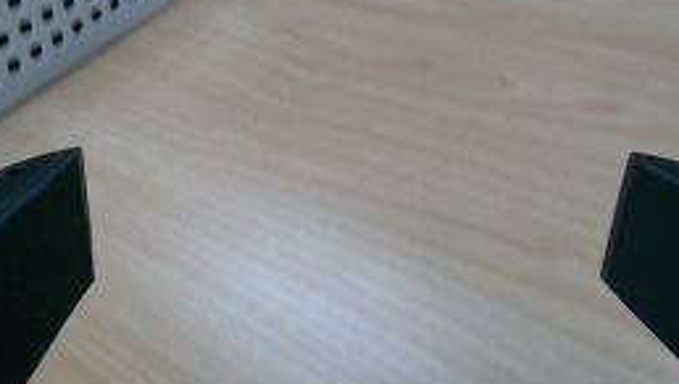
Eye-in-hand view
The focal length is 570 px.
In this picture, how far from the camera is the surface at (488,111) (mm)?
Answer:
271
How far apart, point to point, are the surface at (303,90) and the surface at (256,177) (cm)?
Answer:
7
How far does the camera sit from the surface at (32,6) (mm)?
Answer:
287
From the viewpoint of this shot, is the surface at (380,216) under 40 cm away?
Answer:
Yep.
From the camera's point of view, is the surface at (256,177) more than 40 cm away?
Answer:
Nope.
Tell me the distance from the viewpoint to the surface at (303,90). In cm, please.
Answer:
29
